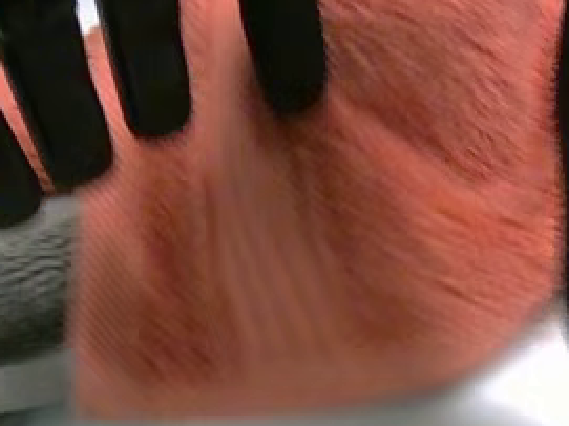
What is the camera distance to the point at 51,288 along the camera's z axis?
19.9 centimetres

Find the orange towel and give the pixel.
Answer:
[315,233]

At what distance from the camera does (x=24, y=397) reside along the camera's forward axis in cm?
19.4

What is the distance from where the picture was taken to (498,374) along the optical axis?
15.6 cm

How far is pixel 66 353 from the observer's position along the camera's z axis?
0.200m
